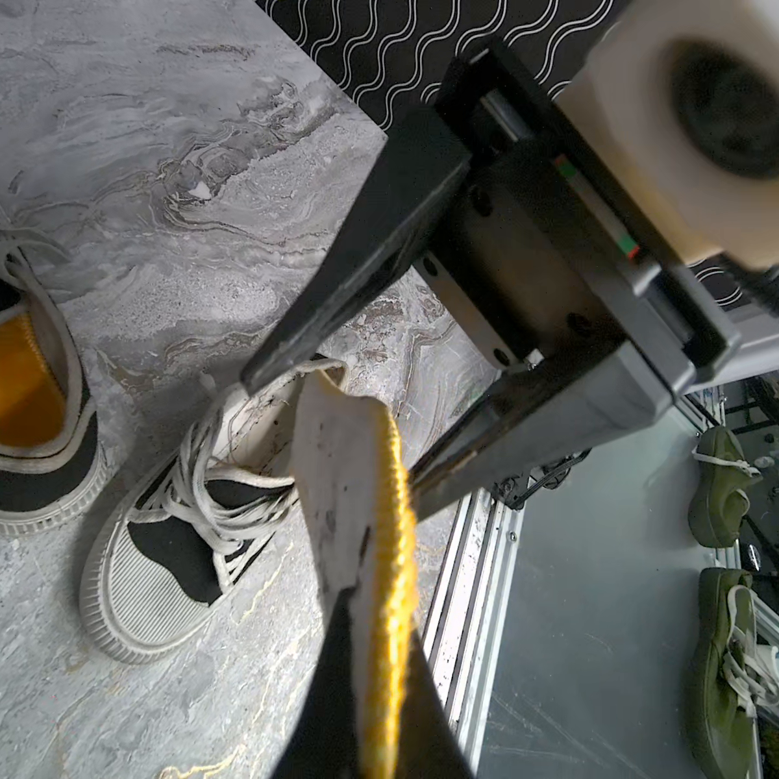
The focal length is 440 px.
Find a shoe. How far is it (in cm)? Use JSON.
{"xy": [186, 533], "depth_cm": 29.1}
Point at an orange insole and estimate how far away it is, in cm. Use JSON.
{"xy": [0, 391], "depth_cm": 26.9}
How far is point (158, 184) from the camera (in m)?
0.41
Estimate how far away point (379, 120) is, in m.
0.66
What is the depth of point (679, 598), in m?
0.62
